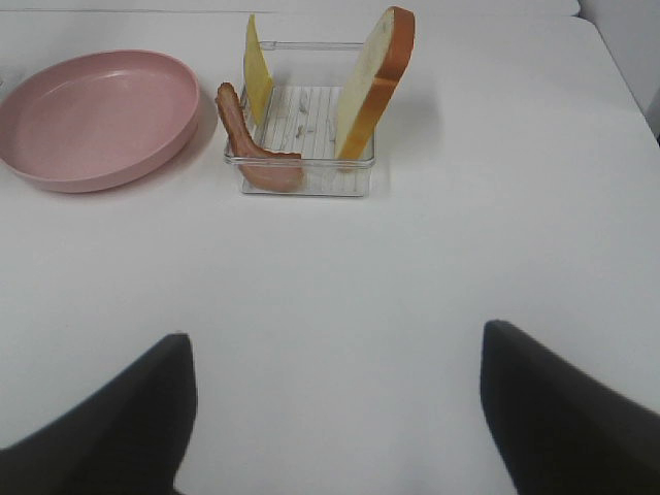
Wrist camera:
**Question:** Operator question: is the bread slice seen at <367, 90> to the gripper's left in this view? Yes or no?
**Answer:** no

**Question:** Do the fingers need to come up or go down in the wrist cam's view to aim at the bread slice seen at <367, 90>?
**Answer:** up

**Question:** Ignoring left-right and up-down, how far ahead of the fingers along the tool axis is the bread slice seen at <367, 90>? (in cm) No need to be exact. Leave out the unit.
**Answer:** 34

